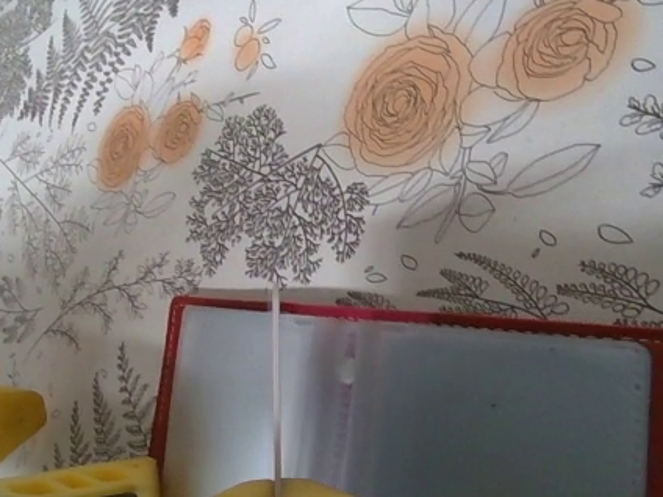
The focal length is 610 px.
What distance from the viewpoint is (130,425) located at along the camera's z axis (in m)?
0.214

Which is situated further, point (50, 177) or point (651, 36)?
point (50, 177)

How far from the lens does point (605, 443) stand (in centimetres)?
12.0

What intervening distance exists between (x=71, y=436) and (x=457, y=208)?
18.2cm

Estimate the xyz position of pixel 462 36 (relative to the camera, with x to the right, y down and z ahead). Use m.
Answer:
(0.034, -0.056, 0.167)

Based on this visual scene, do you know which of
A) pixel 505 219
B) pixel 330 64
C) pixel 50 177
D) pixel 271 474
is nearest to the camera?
pixel 505 219

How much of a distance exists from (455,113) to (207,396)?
113 millimetres

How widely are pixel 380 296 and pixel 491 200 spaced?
3.6 cm

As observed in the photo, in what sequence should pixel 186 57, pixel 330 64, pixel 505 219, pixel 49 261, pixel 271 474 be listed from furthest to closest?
pixel 49 261
pixel 186 57
pixel 330 64
pixel 271 474
pixel 505 219

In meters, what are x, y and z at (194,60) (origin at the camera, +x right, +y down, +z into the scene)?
(-0.056, -0.076, 0.247)

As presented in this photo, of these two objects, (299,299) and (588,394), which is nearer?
(588,394)

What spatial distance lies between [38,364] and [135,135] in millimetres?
115

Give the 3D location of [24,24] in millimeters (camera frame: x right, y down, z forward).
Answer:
(-206, -151, 396)

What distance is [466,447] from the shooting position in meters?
0.136

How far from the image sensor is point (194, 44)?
0.821 feet

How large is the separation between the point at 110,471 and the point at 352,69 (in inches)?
5.39

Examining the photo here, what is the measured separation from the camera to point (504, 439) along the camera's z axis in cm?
13.2

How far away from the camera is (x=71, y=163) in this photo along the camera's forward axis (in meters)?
0.297

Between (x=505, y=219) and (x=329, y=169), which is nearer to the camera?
(x=505, y=219)

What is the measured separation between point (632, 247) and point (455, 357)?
0.043m

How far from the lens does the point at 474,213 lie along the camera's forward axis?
0.151 metres

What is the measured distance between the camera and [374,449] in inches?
5.92

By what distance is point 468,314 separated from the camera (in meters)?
0.143
